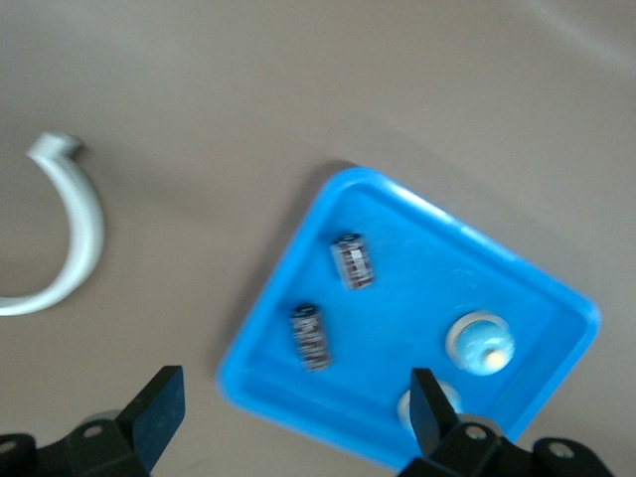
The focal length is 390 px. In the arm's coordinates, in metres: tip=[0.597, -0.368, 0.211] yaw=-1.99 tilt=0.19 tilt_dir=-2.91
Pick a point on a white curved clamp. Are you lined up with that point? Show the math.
White curved clamp: pixel (52, 151)
Spot straight below the gripper: (284, 264)
Error right in the picture ≈ -0.180 m
Error up in the picture ≈ 0.102 m
Picture right, in the arm's axes = (cos(yaw), sin(yaw)) = (cos(-1.99), sin(-1.99)) = (-0.407, -0.913)
Picture up, in the arm's axes = (-sin(yaw), cos(yaw)) = (0.913, -0.407)
Move = error right × picture right + error up × picture up = -0.180 × (-0.407, -0.913) + 0.102 × (0.913, -0.407) = (0.166, 0.123) m
Target = tip + move = (0.597, -0.368) + (0.166, 0.123) = (0.763, -0.245) m
Distance to move = √(0.166² + 0.123²) = 0.207 m
Lined up (within 0.02 m)? 0.207 ≥ 0.02, so no
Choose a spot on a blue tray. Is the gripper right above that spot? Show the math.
Blue tray: pixel (440, 272)
Spot straight below the gripper: (284, 264)
Error right in the picture ≈ 0.159 m
Error up in the picture ≈ -0.027 m
Picture right, in the arm's axes = (cos(yaw), sin(yaw)) = (cos(-1.99), sin(-1.99)) = (-0.407, -0.913)
Picture up, in the arm's axes = (-sin(yaw), cos(yaw)) = (0.913, -0.407)
Move = error right × picture right + error up × picture up = 0.159 × (-0.407, -0.913) + (-0.027) × (0.913, -0.407) = (-0.089, -0.134) m
Target = tip + move = (0.597, -0.368) + (-0.089, -0.134) = (0.508, -0.502) m
Distance to move = √((-0.089)² + (-0.134)²) = 0.161 m
Lined up (within 0.02 m)? 0.161 ≥ 0.02, so no
